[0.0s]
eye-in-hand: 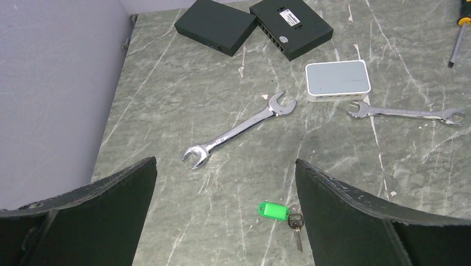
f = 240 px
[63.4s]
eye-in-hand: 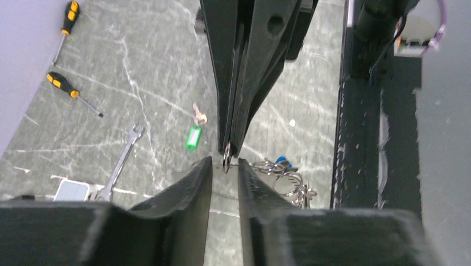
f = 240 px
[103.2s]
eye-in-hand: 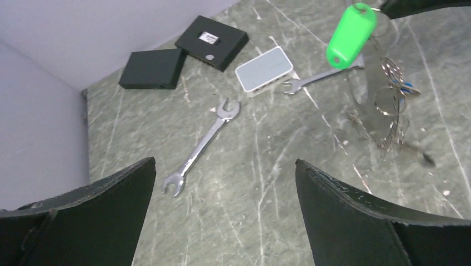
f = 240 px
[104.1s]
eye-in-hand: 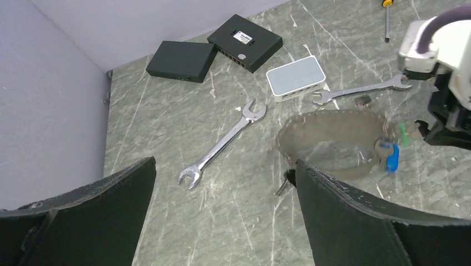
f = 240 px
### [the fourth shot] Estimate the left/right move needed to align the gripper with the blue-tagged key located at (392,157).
Something like 22.9cm to the right.

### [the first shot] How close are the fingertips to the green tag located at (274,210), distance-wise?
Approximately 24.5cm.

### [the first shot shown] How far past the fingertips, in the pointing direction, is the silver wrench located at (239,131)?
19.5cm.

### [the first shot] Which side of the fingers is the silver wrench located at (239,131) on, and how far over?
About 1.3cm to the right.

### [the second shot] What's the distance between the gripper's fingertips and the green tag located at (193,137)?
The green tag located at (193,137) is 31.2cm away.

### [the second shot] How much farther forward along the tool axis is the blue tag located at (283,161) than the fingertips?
About 14.0cm.

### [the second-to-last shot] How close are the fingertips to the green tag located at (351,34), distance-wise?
About 11.8cm.

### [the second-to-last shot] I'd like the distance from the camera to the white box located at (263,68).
Somewhere near 47.4cm.

